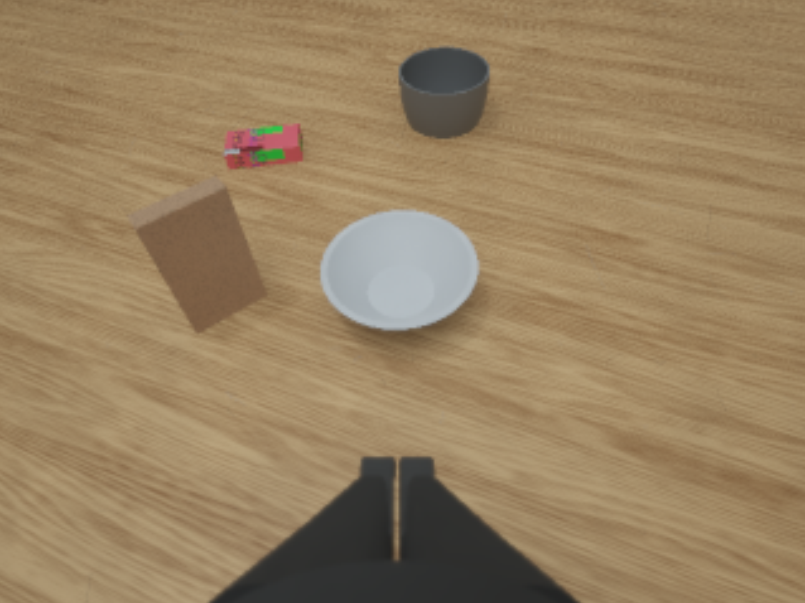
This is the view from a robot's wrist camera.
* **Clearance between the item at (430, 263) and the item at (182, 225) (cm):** 3.8 cm
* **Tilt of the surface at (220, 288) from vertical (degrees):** 0°
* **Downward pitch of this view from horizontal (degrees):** 52°
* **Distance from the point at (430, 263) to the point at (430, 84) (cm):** 20.0 cm
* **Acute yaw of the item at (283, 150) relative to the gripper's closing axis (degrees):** 7°
